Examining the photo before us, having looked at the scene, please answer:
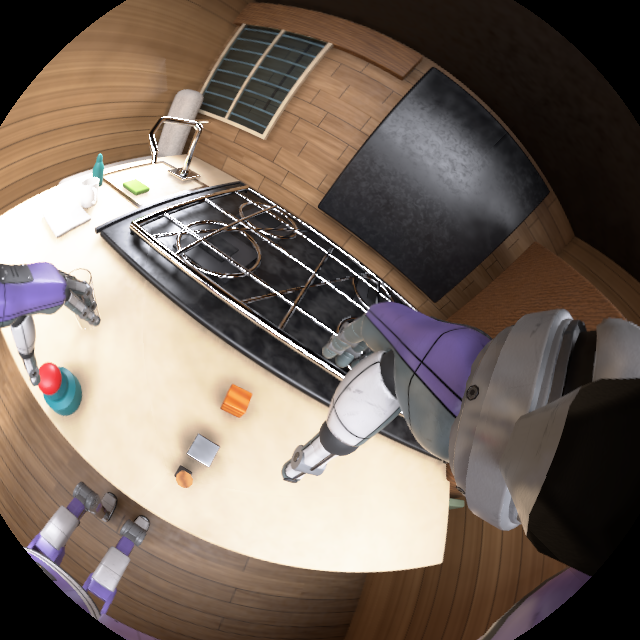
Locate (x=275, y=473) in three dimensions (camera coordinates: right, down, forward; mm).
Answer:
(-94, 325, 395)

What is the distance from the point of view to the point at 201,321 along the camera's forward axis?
496 mm

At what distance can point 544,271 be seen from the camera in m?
0.68

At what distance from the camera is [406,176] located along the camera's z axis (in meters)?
1.03

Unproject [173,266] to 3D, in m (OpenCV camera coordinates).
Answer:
(-0.408, -0.149, 0.525)

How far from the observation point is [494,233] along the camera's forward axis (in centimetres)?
103.8

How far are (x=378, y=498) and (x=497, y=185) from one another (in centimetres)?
160.0

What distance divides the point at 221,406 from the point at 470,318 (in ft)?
4.06

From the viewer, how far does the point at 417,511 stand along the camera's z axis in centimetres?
48.1

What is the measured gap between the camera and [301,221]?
105.0 centimetres

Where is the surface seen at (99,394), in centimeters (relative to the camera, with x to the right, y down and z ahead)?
(-43.2, 14.6, 27.2)

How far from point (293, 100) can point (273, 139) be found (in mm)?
336

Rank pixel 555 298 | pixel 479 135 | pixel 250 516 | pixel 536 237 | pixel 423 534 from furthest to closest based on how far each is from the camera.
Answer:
pixel 536 237 → pixel 479 135 → pixel 555 298 → pixel 423 534 → pixel 250 516

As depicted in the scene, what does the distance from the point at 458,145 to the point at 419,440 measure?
145.7 centimetres

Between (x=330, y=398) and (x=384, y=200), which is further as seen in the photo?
(x=384, y=200)

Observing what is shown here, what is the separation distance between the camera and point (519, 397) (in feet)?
0.10

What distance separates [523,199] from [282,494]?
178.5cm

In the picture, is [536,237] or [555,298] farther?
[536,237]

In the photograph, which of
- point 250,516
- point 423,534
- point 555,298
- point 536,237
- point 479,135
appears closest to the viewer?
point 250,516

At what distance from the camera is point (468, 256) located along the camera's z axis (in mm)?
1187

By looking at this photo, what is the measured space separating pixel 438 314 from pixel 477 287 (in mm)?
414

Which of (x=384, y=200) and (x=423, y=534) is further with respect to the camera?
(x=384, y=200)

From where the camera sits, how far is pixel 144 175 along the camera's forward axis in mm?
696
